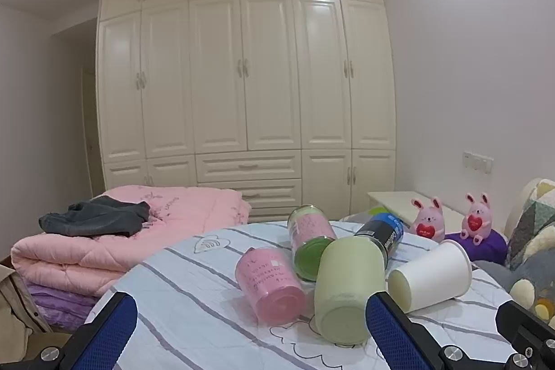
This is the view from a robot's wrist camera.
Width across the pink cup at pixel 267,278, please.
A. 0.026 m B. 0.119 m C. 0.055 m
C
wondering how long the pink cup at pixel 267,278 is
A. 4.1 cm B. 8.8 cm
B
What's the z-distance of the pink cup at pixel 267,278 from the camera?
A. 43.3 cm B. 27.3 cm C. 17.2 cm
B
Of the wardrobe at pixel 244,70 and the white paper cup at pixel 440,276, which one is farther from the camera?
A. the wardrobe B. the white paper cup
A
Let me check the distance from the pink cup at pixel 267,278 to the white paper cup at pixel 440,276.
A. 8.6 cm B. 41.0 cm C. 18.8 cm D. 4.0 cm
C
